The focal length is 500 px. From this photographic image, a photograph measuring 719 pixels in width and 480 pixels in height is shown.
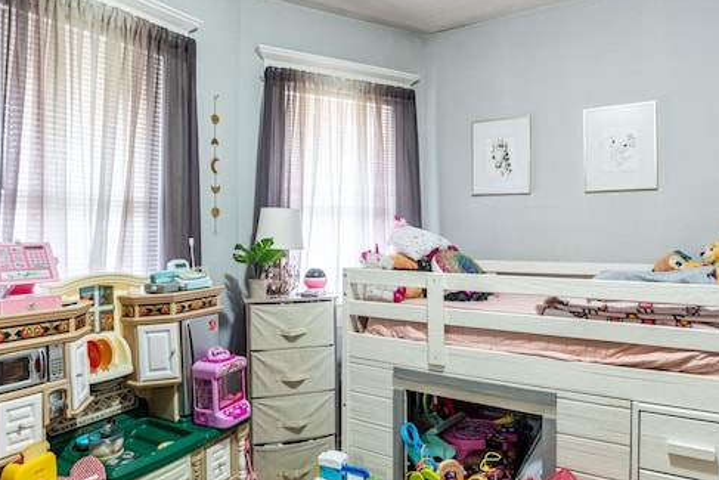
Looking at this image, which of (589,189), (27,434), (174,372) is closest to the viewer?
(27,434)

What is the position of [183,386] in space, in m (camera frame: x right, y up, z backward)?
(-0.76, -0.63, -2.19)

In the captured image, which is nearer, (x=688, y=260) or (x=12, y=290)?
(x=12, y=290)

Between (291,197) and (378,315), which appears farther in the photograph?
(291,197)

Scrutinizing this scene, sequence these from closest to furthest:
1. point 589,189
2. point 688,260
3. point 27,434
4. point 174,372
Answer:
point 27,434 → point 174,372 → point 688,260 → point 589,189

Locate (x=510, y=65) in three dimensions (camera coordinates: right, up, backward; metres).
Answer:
(1.01, 1.17, -3.28)

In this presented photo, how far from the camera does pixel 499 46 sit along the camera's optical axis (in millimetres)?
3311

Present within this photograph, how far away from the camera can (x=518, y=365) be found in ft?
6.32

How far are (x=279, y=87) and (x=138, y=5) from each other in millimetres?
882

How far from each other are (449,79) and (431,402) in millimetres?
2207

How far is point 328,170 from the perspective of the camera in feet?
10.4

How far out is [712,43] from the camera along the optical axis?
2630mm

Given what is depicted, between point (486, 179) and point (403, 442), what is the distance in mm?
1901

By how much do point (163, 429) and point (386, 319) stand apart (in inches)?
41.3

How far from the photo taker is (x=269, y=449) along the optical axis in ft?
8.29

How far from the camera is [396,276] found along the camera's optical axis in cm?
219

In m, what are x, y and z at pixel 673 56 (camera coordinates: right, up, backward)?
(1.78, 1.03, -2.74)

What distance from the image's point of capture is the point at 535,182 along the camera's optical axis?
3218mm

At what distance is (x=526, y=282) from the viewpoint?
1.90 meters

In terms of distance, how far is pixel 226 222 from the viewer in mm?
2833

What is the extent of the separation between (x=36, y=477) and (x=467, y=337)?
5.15ft

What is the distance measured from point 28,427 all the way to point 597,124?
313 centimetres

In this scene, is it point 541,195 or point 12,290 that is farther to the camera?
point 541,195
